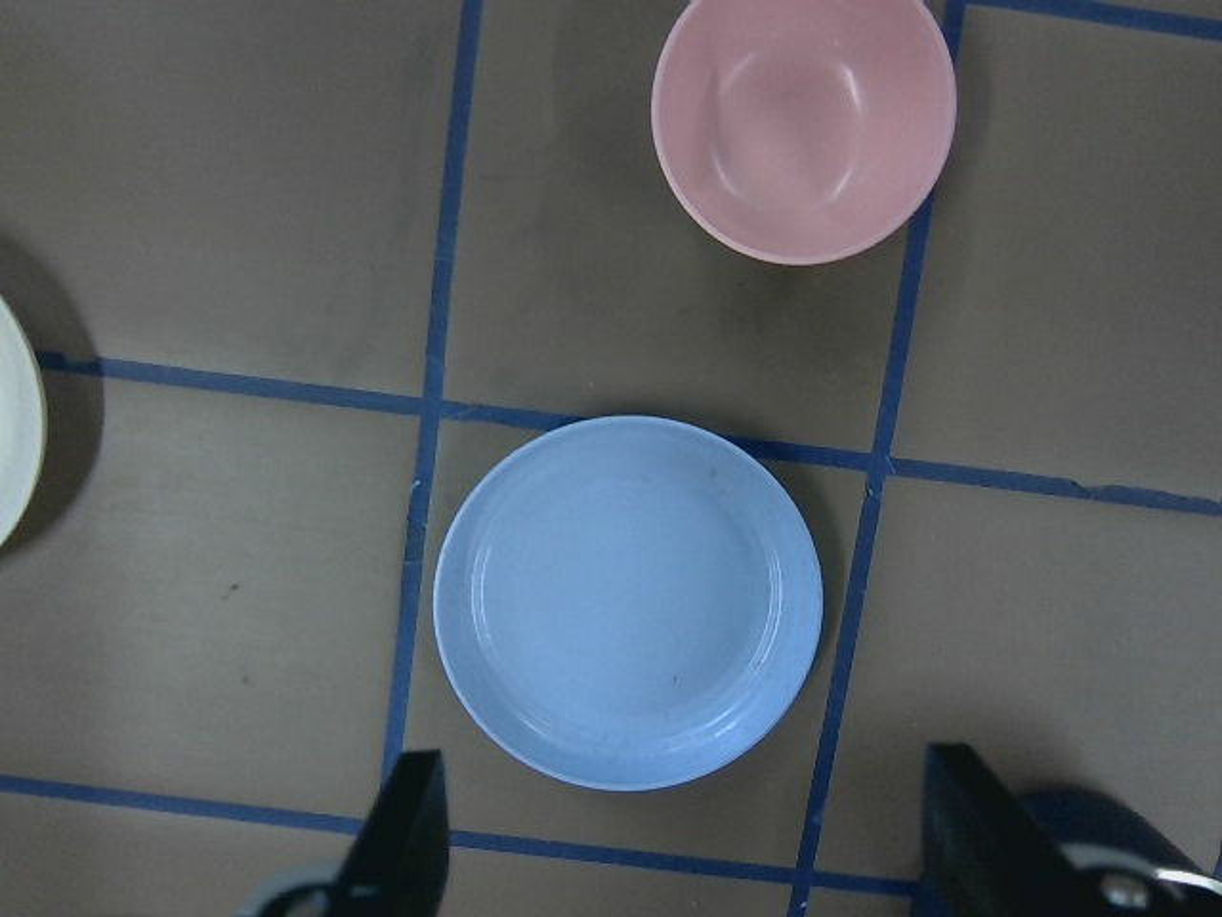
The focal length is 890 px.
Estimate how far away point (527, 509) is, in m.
0.470
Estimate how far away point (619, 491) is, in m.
0.472
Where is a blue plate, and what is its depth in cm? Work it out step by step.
Position in the image: (631, 587)
Opposite edges: (434, 603), (820, 603)
Span in pixels = 820 - 434 = 386 px
Real span ≈ 20.0 cm
Distance from the camera = focal length × real span / span in pixels = 890 × 20.0 / 386 = 46.1 cm
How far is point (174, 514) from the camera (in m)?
0.475
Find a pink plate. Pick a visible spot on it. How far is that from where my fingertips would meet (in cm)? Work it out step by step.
Where the fingertips would meet: at (680, 778), depth ≈ 16.0 cm
Pink plate: at (804, 113), depth ≈ 43.7 cm
Ahead = object depth - fingertip depth = 43.7 - 16.0 = 27.7 cm
Right of the fingertips ≈ 8.2 cm
Down from the fingertips ≈ -22.7 cm
Straight-line distance = √(ahead² + right² + down²) = √(27.7² + 8.2² + (-22.7)²) = 36.7 cm
